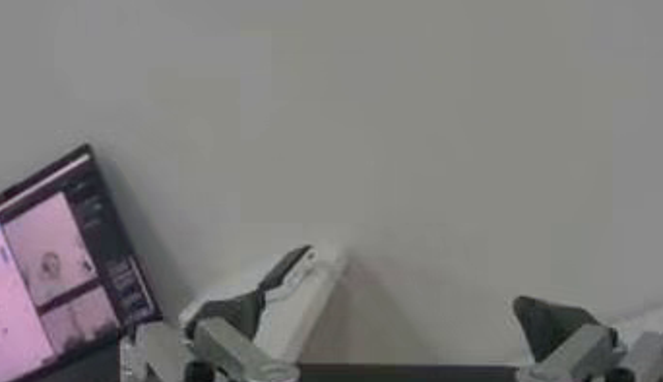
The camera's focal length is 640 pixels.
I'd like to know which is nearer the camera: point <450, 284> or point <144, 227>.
point <450, 284>
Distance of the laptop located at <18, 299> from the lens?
0.91 m
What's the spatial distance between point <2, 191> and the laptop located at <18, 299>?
0.15 m
